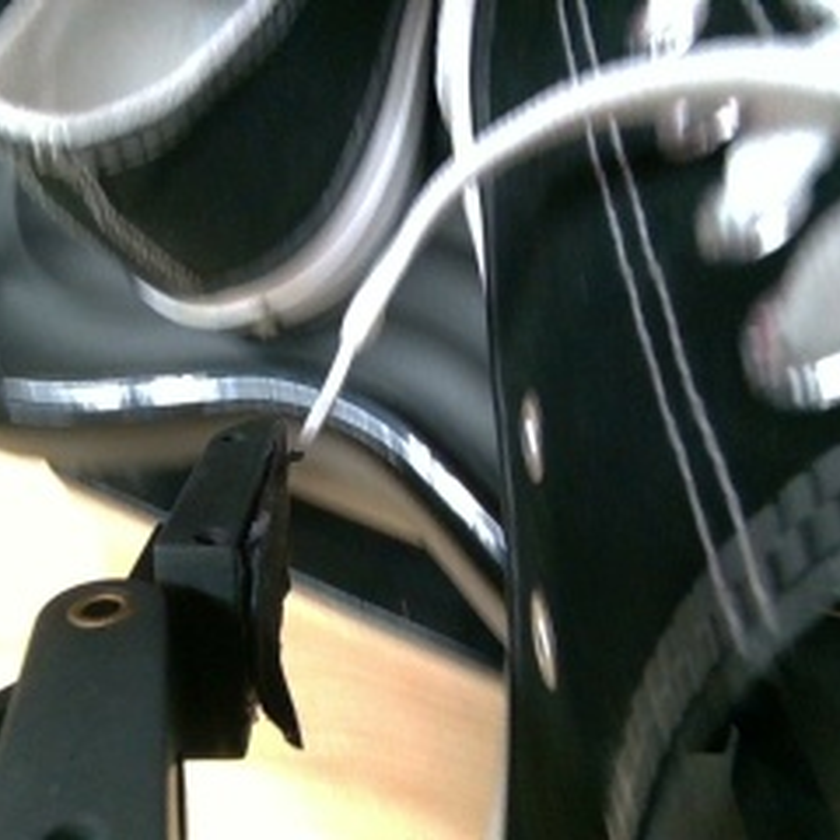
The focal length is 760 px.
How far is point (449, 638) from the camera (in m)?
0.234
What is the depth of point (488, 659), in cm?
23.1
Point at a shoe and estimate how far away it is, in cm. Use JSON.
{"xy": [208, 131], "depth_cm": 11.6}
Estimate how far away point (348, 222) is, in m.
0.141
